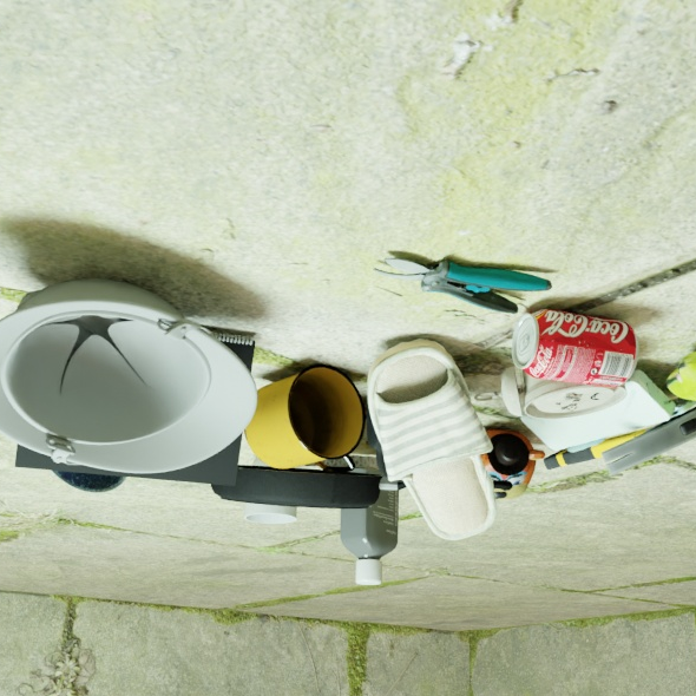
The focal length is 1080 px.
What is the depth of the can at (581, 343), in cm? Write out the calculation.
Edge pixels: (512, 339), (636, 355)
Real span across the line of sight ≈ 11.6 cm
Span in the image = √((636 − 512)² + (355 − 339)²) = 125 px
Depth = focal length × real span / span in the image = 1080 × 11.6 / 125 = 100.2 cm
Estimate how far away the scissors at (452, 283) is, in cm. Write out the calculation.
Edge pixels: (387, 258), (548, 290)
Real span across the line of sight ≈ 13.9 cm
Span in the image = √((548 − 387)² + (290 − 258)²) = 164 px
Depth = focal length × real span / span in the image = 1080 × 13.9 / 164 = 91.5 cm
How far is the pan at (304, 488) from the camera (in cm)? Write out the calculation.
Edge pixels: (213, 484), (379, 494)
Real span across the line of sight ≈ 19.6 cm
Span in the image = √((379 − 213)² + (494 − 484)²) = 166 px
Depth = focal length × real span / span in the image = 1080 × 19.6 / 166 = 127.5 cm
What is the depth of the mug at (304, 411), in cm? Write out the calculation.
Edge pixels: (245, 431), (364, 431)
Real span across the line of sight ≈ 12.9 cm
Span in the image = 364 − 245 = 119 px
Depth = focal length × real span / span in the image = 1080 × 12.9 / 119 = 117.1 cm
